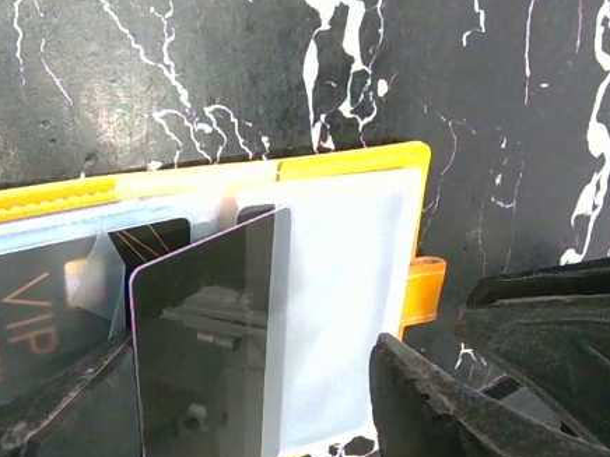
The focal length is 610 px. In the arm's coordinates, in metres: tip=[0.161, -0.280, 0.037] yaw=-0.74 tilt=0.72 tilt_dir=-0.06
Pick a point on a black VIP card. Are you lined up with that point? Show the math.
Black VIP card: pixel (38, 292)
Going straight down, the gripper lands at: (228, 320)
Offset right in the image ≈ -0.044 m
Offset up in the image ≈ 0.020 m
Image right, in the arm's axes = (cos(yaw), sin(yaw)) = (cos(-0.74), sin(-0.74)) = (0.738, -0.674)
Image up, in the arm's axes = (-sin(yaw), cos(yaw)) = (0.674, 0.738)
Move = offset right × image right + offset up × image up = -0.044 × (0.738, -0.674) + 0.020 × (0.674, 0.738) = (-0.019, 0.044) m
New position = tip + move = (0.161, -0.280) + (-0.019, 0.044) = (0.142, -0.236) m
Distance to move = √((-0.019)² + 0.044²) = 0.048 m
Lined up (within 0.02 m)? 0.048 ≥ 0.02, so no
